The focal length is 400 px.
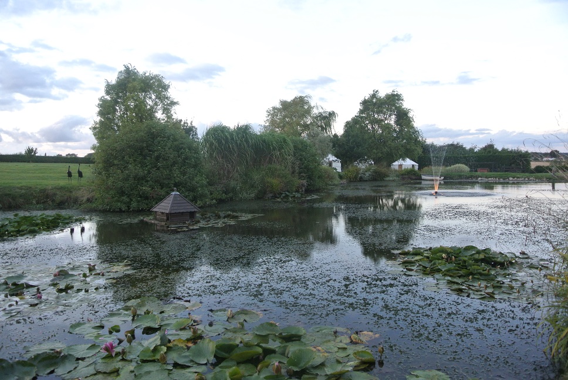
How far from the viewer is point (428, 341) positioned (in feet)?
12.6

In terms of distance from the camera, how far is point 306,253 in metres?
7.68

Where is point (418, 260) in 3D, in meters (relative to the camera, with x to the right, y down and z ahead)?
(2.22, 1.16, 6.60)

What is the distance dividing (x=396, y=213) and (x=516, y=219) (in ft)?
11.6

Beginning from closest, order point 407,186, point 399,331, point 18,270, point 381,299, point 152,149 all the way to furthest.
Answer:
point 399,331, point 381,299, point 18,270, point 152,149, point 407,186

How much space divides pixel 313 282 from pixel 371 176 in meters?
35.4

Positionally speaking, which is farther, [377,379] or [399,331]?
[399,331]

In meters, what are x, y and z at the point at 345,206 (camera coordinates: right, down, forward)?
(2.51, 0.68, 16.27)

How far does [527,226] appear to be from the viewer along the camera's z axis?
33.3 feet

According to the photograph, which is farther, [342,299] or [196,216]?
[196,216]

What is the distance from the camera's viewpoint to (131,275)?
243 inches

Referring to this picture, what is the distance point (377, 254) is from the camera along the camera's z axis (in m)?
7.45

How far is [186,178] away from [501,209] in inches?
453

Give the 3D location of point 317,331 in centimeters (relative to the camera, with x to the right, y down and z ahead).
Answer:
(33, 141, 398)

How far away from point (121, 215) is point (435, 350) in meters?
12.0

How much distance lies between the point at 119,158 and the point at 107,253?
27.8 feet

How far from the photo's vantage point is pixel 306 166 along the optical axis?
25156mm

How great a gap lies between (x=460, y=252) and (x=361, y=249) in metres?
1.98

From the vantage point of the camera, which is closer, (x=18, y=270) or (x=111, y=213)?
(x=18, y=270)

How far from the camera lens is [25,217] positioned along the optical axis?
10812 millimetres

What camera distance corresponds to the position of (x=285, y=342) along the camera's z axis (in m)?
3.71

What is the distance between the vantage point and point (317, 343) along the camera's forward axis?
3.71m

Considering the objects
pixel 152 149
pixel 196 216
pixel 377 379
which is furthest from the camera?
pixel 152 149
